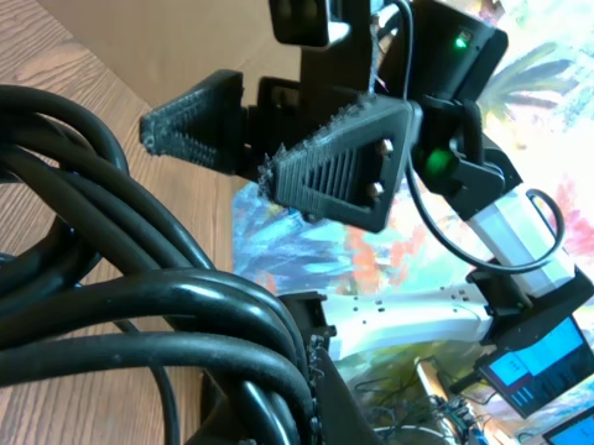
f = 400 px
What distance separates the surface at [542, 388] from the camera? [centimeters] 150
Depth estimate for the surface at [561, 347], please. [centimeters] 139
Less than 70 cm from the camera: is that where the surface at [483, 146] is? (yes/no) yes
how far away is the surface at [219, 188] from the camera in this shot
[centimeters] 88
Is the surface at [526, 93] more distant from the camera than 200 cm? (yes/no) no
